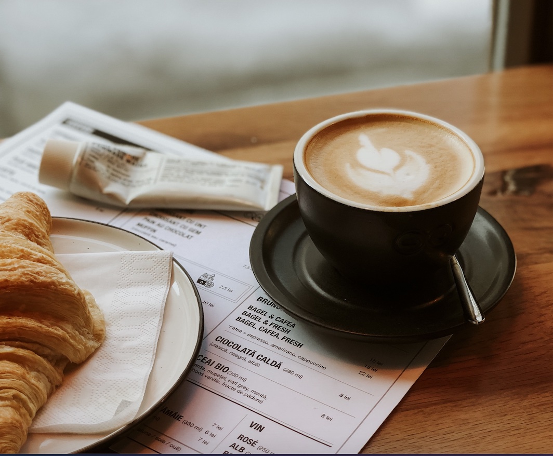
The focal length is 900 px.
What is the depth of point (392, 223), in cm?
44.8
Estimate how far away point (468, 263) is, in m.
0.506
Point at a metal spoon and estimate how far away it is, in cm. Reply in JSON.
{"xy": [466, 294], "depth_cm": 46.2}
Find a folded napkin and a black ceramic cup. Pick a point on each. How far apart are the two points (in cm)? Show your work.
Folded napkin: at (122, 345), depth ≈ 46.7 cm
Black ceramic cup: at (385, 222), depth ≈ 44.8 cm
Gap in the image plane ≈ 14.9 cm
Depth gap = 46.7 − 44.8 = 1.9 cm
Distance = √(gap in the image plane² + depth gap²) = √(14.9² + 1.9²) = 15.0 cm
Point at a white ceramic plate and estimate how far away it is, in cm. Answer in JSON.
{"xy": [170, 335], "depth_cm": 47.1}
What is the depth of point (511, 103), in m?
0.707
